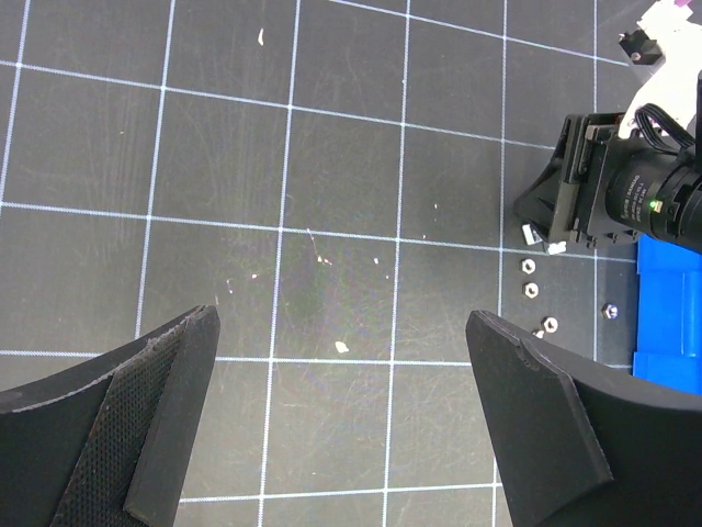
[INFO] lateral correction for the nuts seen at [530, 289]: right
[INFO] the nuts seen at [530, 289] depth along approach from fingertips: 16 centimetres
